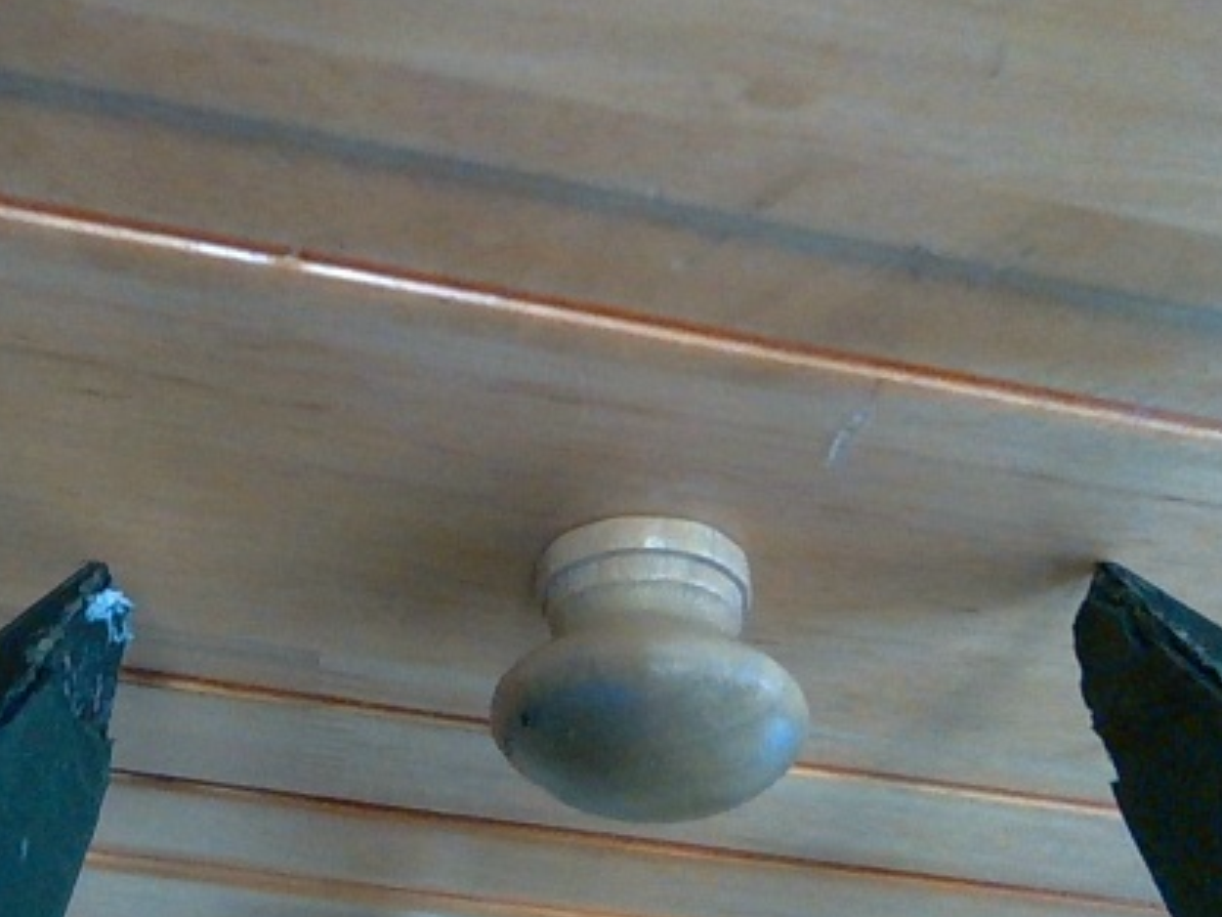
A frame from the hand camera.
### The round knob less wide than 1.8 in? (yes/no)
Yes

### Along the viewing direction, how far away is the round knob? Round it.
About 3 in

